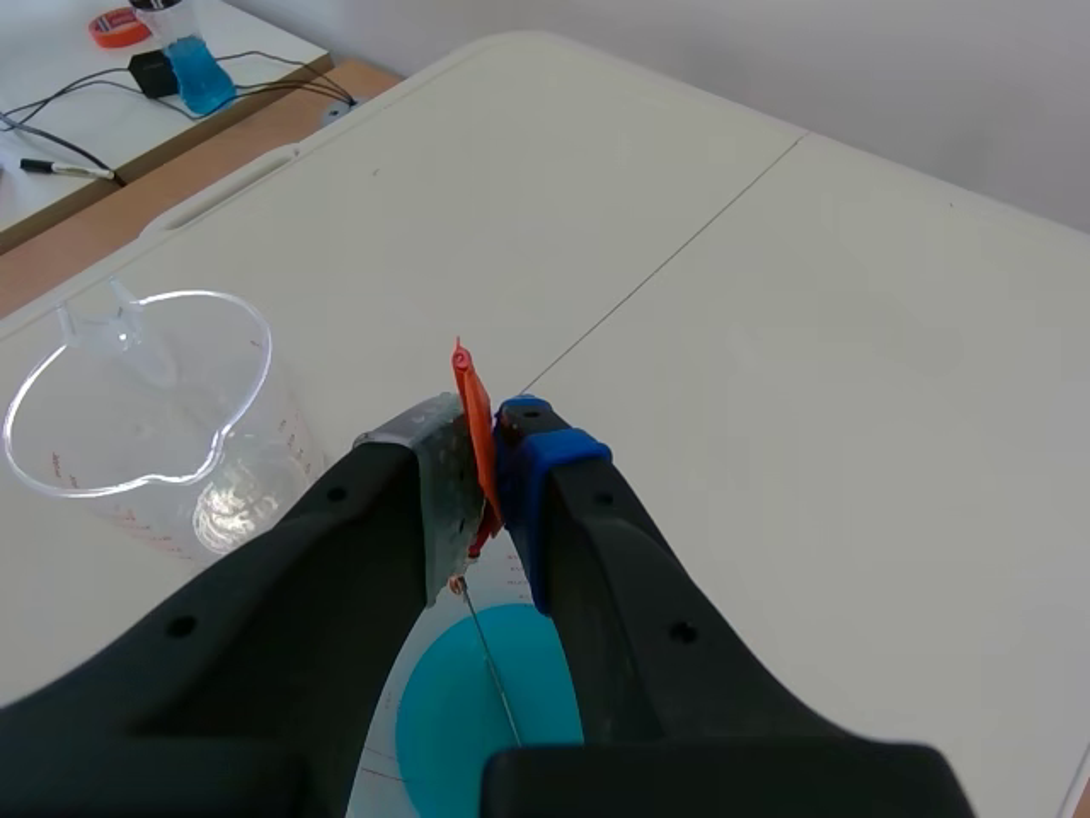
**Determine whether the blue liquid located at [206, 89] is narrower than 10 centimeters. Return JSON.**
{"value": true}

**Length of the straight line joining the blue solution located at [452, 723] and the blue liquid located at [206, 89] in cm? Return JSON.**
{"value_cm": 94.4}

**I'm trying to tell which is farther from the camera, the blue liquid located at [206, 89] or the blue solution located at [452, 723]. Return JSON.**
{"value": "blue liquid"}

